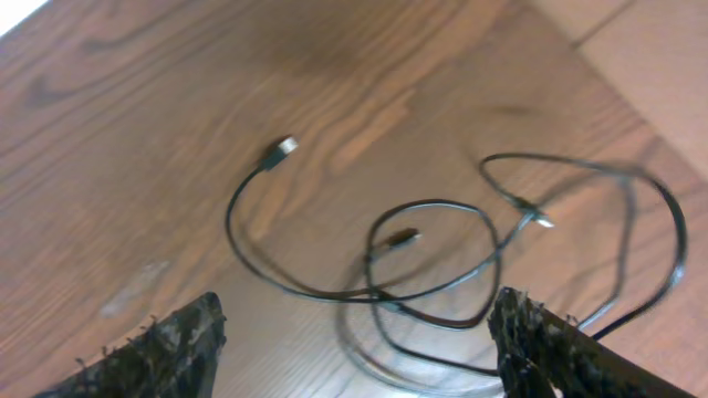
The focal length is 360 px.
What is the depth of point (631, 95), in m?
0.356
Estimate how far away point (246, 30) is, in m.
0.383
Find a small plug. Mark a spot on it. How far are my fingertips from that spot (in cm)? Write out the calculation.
Where the fingertips would meet: at (349, 329), depth ≈ 9.5 cm
Small plug: at (283, 147), depth ≈ 36.6 cm
Ahead = object depth - fingertip depth = 36.6 - 9.5 = 27.1 cm
Right of the fingertips ≈ -6.8 cm
Down from the fingertips ≈ -8.6 cm
Straight-line distance = √(ahead² + right² + down²) = √(27.1² + (-6.8)² + (-8.6)²) = 29.2 cm
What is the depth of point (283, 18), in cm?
38.3
